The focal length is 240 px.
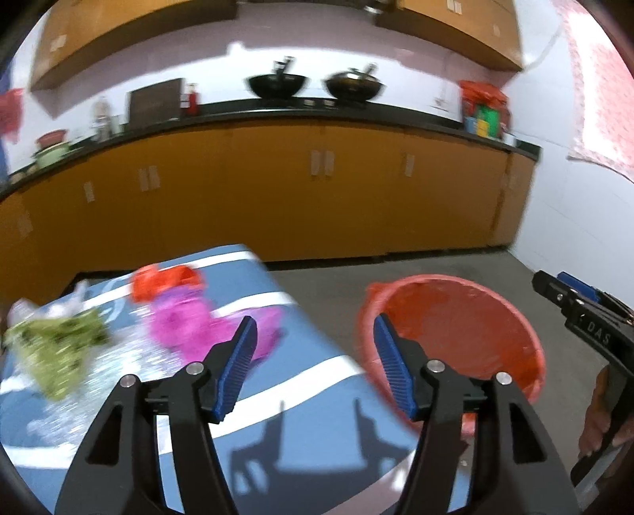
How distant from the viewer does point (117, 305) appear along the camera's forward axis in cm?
28.1

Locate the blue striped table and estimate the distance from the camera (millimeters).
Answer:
(317, 400), 200 millimeters

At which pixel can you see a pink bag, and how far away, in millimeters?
(190, 325), 199 millimeters

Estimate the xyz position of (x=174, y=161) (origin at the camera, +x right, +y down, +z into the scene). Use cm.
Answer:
(-59.3, -40.3, 83.7)

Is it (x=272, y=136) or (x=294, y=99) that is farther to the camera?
(x=294, y=99)

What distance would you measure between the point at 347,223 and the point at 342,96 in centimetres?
65.9

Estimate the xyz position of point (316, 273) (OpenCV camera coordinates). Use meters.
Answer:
(-0.002, 0.081, 1.221)

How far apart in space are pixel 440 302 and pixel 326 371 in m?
0.266

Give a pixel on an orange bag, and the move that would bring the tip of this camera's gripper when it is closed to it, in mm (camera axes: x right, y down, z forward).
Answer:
[167, 281], offset (-174, -7, 114)

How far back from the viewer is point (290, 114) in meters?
0.830

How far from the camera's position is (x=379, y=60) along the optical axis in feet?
3.824

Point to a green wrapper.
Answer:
(60, 357)

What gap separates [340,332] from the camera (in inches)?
35.96

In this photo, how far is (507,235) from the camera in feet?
4.446

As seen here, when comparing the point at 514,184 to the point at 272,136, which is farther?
the point at 514,184

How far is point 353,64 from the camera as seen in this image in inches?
45.95

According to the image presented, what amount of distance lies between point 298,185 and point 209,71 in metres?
1.005

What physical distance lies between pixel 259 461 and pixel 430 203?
1266mm

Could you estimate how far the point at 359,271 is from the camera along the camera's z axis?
4.082 feet

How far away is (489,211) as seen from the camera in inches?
48.21

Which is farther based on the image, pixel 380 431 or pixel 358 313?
pixel 358 313
